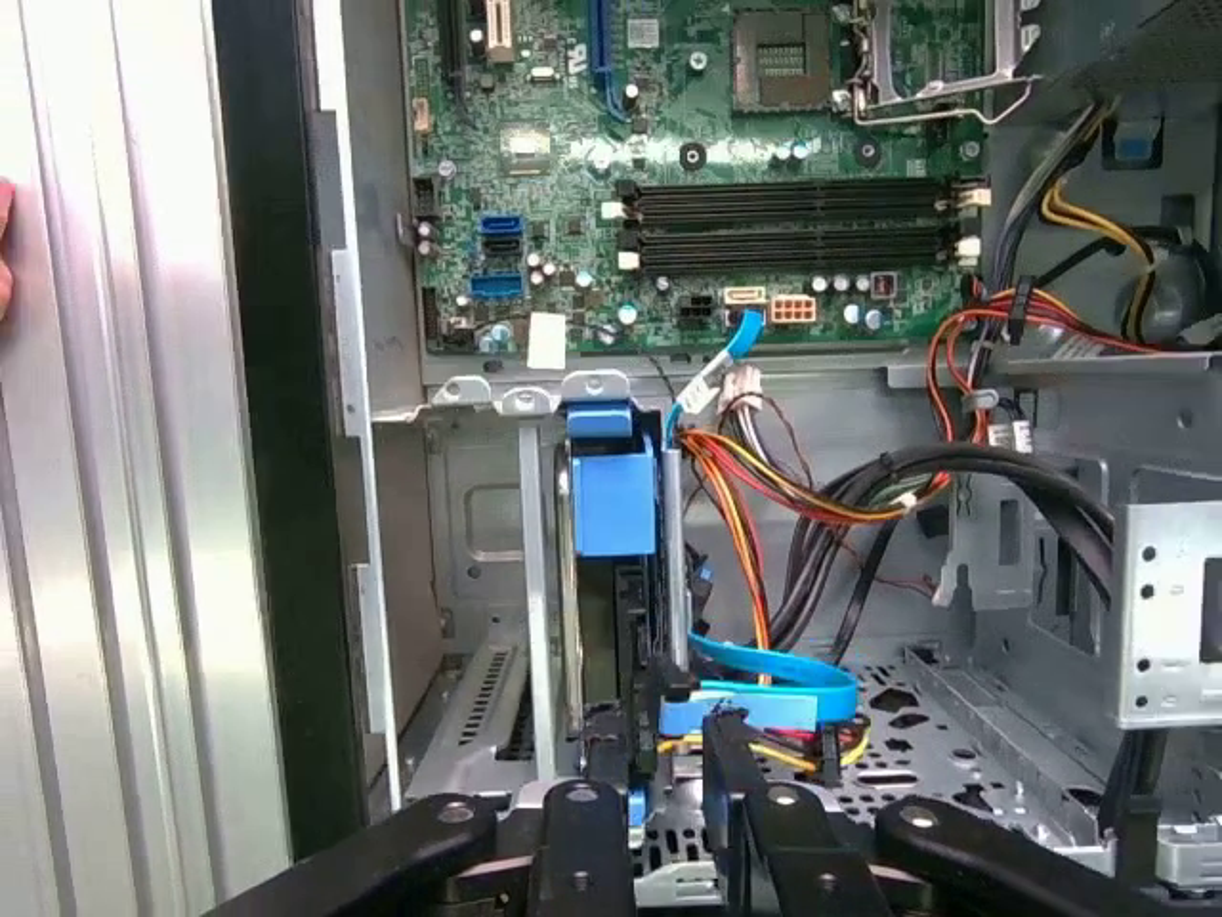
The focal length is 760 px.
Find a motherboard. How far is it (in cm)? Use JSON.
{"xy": [646, 170], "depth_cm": 33.0}
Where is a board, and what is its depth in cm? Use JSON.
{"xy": [520, 144], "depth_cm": 32.9}
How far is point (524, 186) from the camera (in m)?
0.331
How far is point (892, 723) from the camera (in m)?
0.303
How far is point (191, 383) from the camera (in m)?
0.358
